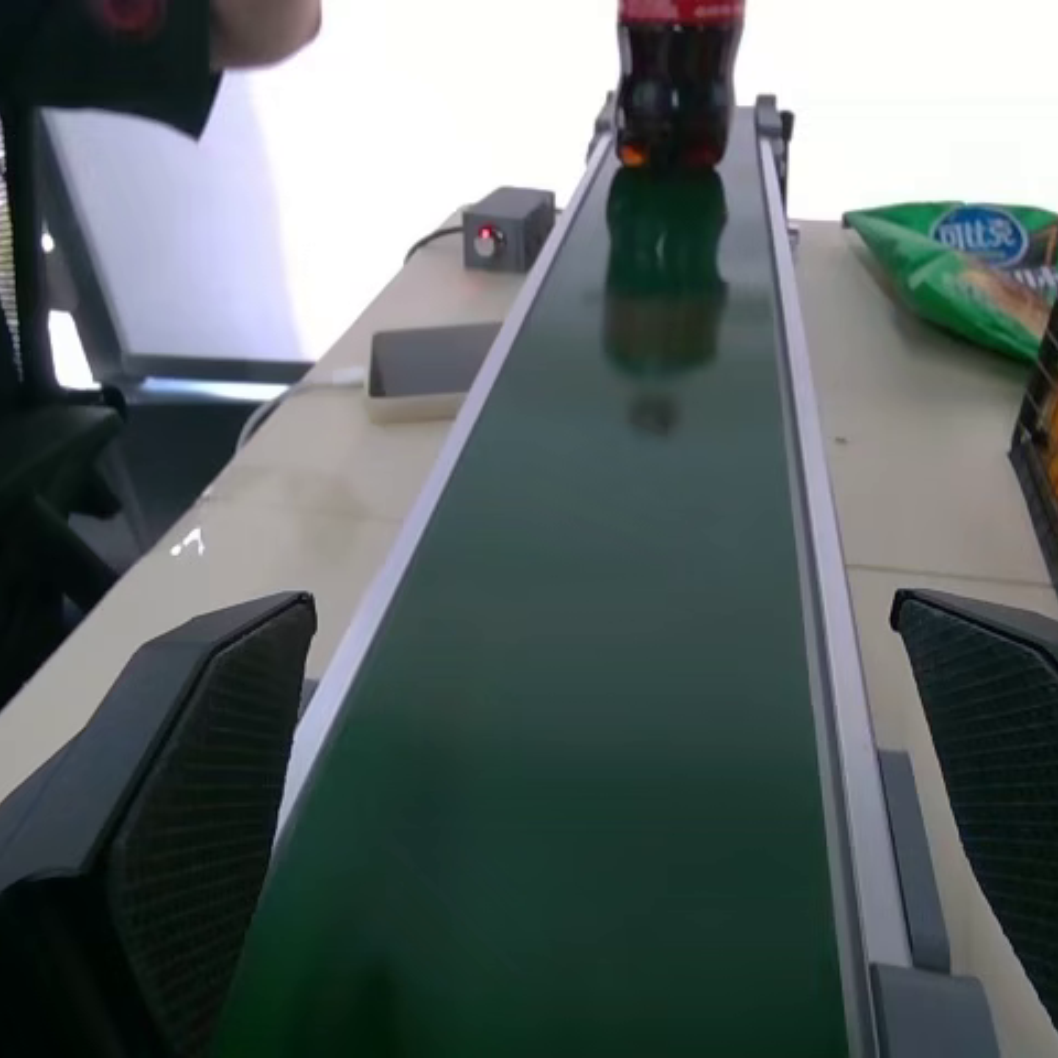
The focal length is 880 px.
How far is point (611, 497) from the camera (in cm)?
20.0
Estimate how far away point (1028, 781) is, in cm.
7.6
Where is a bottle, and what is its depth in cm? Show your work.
Location: (675, 42)
Edges: (621, 82), (733, 85)
Size in the image = sqrt((733 - 621)^2 + (85 - 82)^2) = 112 px
Actual size ≈ 5.5 cm
Depth = focal length * actual size / size in the image = 880 * 5.5 / 112 = 43.2 cm
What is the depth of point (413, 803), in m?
0.132
